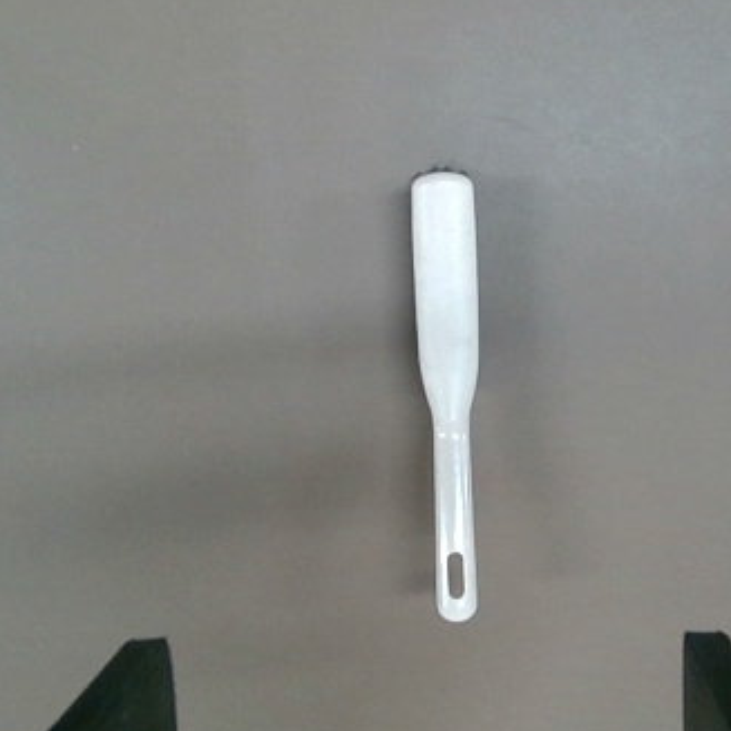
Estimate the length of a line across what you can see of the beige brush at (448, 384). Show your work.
True size ≈ 27.4 cm
Endpoints: (442, 172), (456, 621)
Size in the image = √((456 − 442)² + (621 − 172)²) = 449 px
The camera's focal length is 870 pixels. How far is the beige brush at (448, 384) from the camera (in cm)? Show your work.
Depth = focal length × true size ÷ size in the image = 870 × 27.4 ÷ 449 = 53.1 cm
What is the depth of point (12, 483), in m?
0.601
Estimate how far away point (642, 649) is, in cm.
62.7
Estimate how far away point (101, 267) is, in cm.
58.1
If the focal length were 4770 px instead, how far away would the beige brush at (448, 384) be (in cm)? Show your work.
Depth = focal length × true size ÷ size in the image = 4770 × 27.4 ÷ 449 = 291.1 cm
